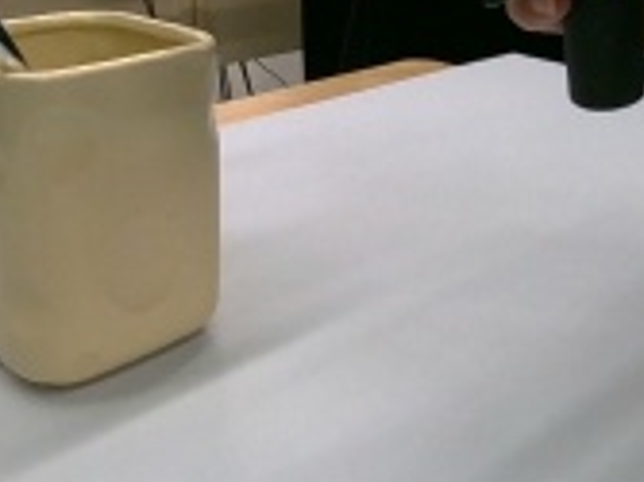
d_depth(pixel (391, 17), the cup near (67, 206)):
116.3cm
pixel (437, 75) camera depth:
66.3cm
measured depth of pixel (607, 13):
27.5cm
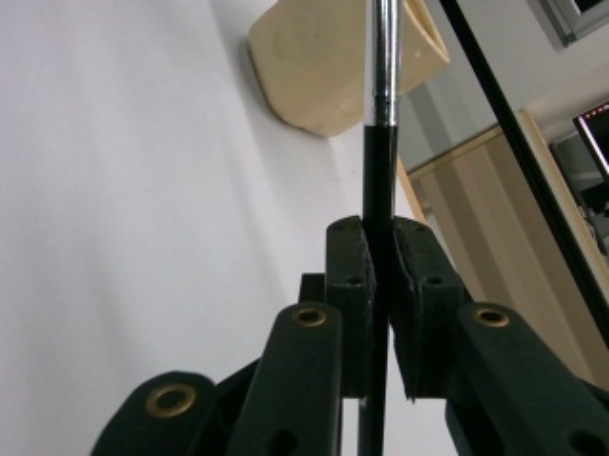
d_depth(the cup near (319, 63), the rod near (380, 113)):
17.0cm
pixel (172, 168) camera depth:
19.6cm
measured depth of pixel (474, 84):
134.0cm
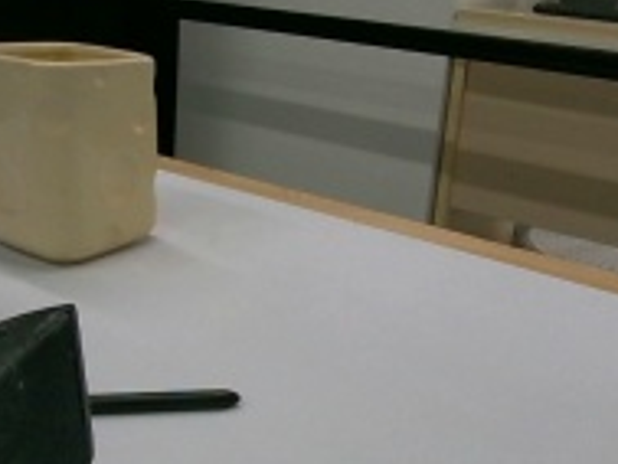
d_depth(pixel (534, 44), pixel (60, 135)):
73.8cm
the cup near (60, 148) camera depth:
37.5cm
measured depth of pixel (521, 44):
112.0cm
